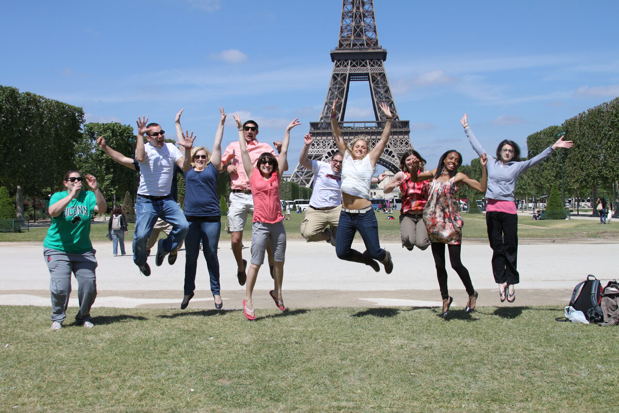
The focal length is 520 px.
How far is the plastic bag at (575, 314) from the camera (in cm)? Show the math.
Edge pixels: (564, 310), (589, 323)
Actual span ≈ 32.5 cm
Span in the image = √((589 − 564)² + (323 − 310)²) = 28 px
Depth = focal length × actual span ÷ span in the image = 520 × 32.5 ÷ 28 = 603.6 cm
